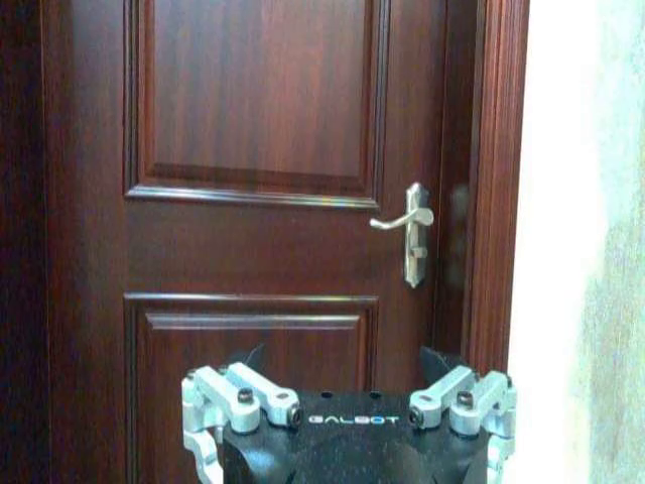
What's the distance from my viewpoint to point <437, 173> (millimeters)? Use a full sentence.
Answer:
The distance between the camera and point <437, 173> comes out to 636mm.
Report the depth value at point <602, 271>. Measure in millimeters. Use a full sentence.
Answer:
Point <602, 271> lies at roughly 597mm from the camera.
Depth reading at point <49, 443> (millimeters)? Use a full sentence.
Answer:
Point <49, 443> lies at roughly 562mm from the camera.
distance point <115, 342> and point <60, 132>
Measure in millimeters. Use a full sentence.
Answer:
The distance separating point <115, 342> and point <60, 132> is roughly 276mm.
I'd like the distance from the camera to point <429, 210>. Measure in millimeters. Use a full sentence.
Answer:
Point <429, 210> is at a depth of 596mm.
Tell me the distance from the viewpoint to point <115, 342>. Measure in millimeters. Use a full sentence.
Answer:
The distance between the lens and point <115, 342> is 573mm.
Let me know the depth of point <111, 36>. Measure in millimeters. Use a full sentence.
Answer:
The distance between the camera and point <111, 36> comes out to 546mm.
